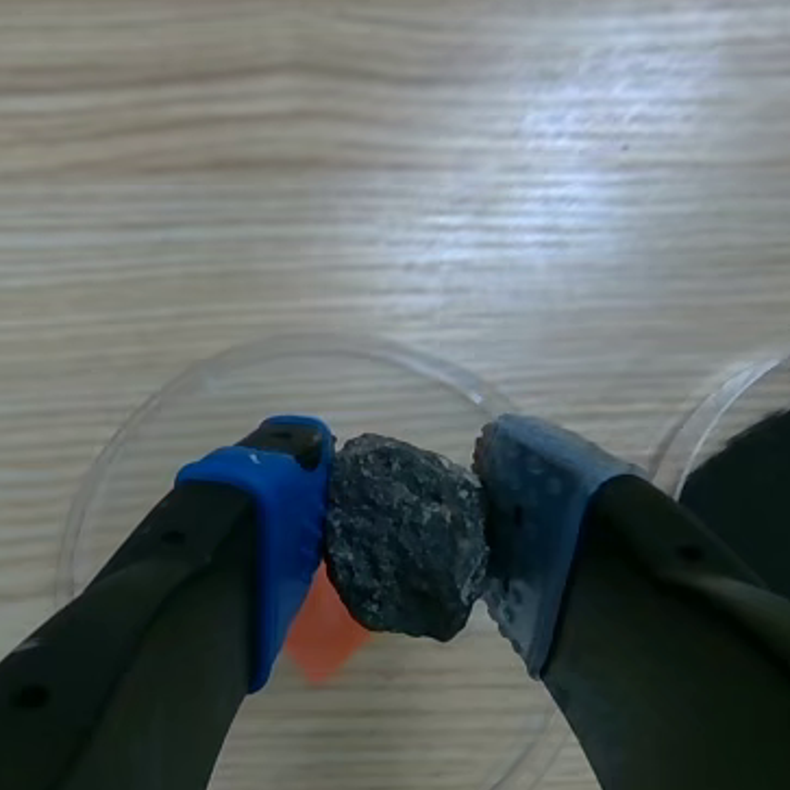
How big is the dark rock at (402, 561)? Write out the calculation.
Real size: about 2.8 cm
Opposite edges: (391, 630), (420, 450)
Size in the image = sqrt((420 - 391)^2 + (630 - 450)^2) = 182 px
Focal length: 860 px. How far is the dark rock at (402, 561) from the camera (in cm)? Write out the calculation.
Depth = focal length * real size / size in the image = 860 * 2.8 / 182 = 13.2 cm
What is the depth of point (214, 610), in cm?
10.4
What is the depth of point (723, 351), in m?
0.16
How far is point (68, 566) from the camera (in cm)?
15.1
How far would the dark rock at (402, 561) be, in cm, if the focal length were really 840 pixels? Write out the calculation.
Depth = focal length * real size / size in the image = 840 * 2.8 / 182 = 12.9 cm
